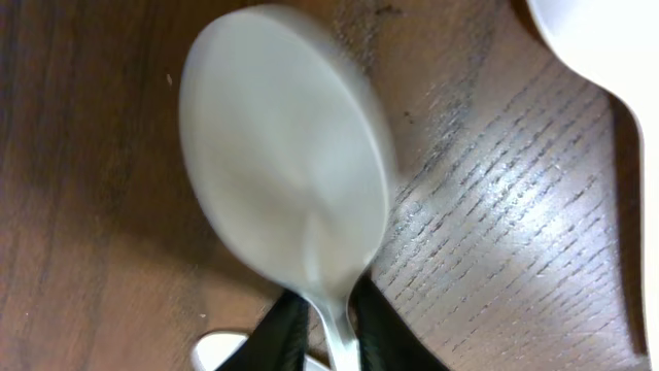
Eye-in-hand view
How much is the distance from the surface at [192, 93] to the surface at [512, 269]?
Just about 3.5 inches.
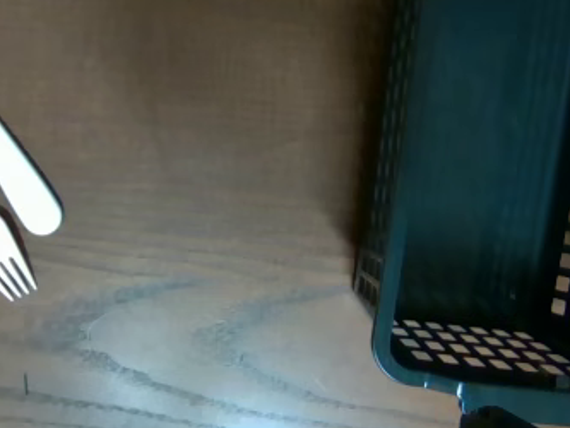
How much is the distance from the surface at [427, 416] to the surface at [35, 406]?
Just about 9.0 inches.
